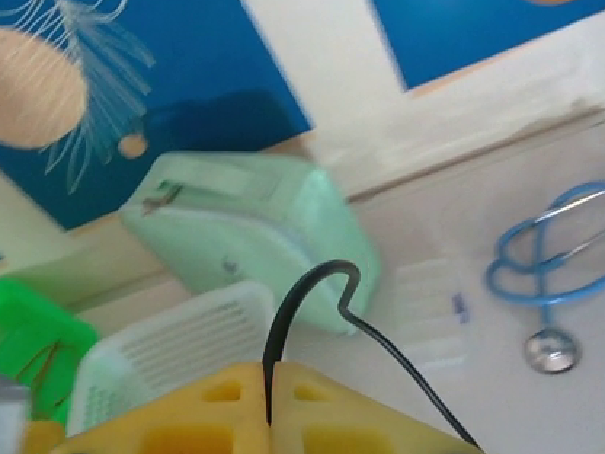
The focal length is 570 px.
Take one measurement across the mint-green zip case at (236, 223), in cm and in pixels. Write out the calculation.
Physical size ≈ 27.9 cm
Endpoints: (121, 210), (369, 240)
Size in pixels = √((369 - 121)² + (240 - 210)²) = 250 px
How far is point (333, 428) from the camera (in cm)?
7.2
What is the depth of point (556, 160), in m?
0.697
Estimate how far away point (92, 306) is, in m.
0.952
